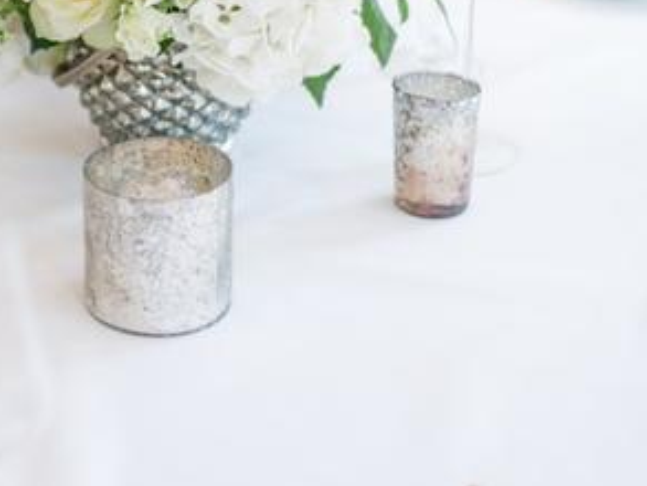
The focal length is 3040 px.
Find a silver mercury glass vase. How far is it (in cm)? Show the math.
Location: (149, 100)
Opposite edges: (56, 74), (239, 124)
Span in pixels = √((239 − 56)² + (124 − 74)²) = 190 px
Physical span ≈ 11.2 cm
Distance = focal length × physical span ÷ span in pixels = 3040 × 11.2 ÷ 190 = 179.2 cm
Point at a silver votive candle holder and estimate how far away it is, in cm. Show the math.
Location: (157, 235)
Opposite edges: (157, 138), (157, 336)
Span in pixels = 336 − 138 = 198 px
Physical span ≈ 11.0 cm
Distance = focal length × physical span ÷ span in pixels = 3040 × 11.0 ÷ 198 = 168.9 cm
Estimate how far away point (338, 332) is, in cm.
168.5
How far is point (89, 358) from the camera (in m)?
1.659
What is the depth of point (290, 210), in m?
1.815
